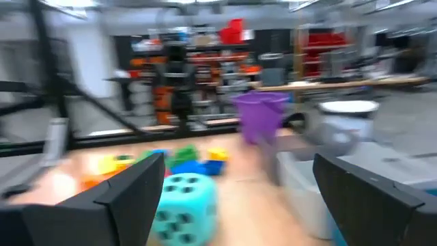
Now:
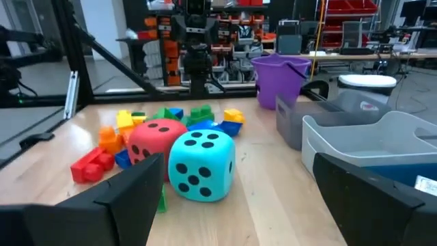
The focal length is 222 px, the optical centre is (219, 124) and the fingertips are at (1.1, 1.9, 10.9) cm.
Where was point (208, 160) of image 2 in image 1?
[188, 205]
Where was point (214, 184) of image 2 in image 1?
[194, 230]
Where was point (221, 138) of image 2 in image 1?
[201, 181]
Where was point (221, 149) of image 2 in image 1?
[201, 193]
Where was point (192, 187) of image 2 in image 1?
[173, 234]
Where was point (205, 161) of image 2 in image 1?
[185, 207]
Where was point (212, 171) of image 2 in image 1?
[191, 216]
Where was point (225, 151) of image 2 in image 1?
[205, 195]
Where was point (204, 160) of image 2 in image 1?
[184, 206]
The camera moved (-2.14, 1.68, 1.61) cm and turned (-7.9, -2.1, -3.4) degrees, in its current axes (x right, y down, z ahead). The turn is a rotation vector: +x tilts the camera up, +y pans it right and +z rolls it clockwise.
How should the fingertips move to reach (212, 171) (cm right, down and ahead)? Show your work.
In image 1: (191, 216)
Lens distortion: small
With the camera's turn undone = (191, 216) rotated by (7.9, 2.1, 3.4) degrees = (196, 180)
Shift in x = 196 - 212 = -16 px
Pixels from centre = 196 - 219 = -23 px
Depth = (focal length × move right - pixels from centre × move ahead) / shift = (222 × (-2.14) - (-23) × 1.61) / (-16) = (-475.08 - (-37.03)) / (-16) = -438.05 / (-16) = 27.4 cm
Right of the camera = (x - centre x) × depth / focal length = (212 - 219) × 27.4 / 222 = -0.9 cm
Down from the camera = (y - centre y) × depth / focal length = (171 - 124) × 27.4 / 222 = 5.8 cm
From the fingertips = (right, down, depth) - fingertips = (-0.9, 5.8, 27.4) - (1.1, 1.9, 10.9) = (-2.0, 3.9, 16.5) cm
Between the fingers? no
